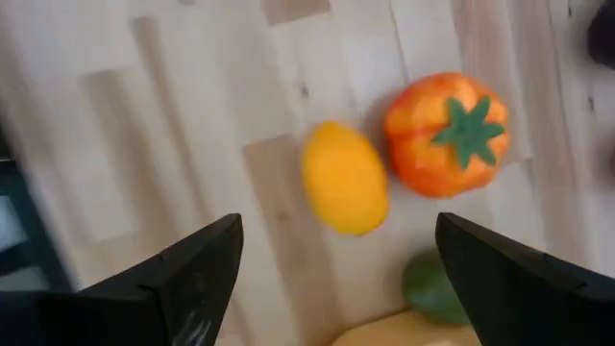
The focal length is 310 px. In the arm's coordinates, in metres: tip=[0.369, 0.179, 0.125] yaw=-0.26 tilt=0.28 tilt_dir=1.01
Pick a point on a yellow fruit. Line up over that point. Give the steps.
Yellow fruit: at (343, 180)
Spot straight below the gripper: (317, 192)
Error right in the picture ≈ 0.016 m
Error up in the picture ≈ 0.007 m
Picture right, in the arm's axes = (cos(yaw), sin(yaw)) = (cos(-0.26), sin(-0.26)) = (0.966, -0.257)
Picture up, in the arm's axes = (-sin(yaw), cos(yaw)) = (0.257, 0.966)
Move = error right × picture right + error up × picture up = 0.016 × (0.966, -0.257) + 0.007 × (0.257, 0.966) = (0.017, 0.003) m
Target = tip + move = (0.369, 0.179) + (0.017, 0.003) = (0.386, 0.182) m
Length of the move = √(0.017² + 0.003²) = 0.017 m
Lined up before the move (within 0.02 m)? 0.017 < 0.02, so yes
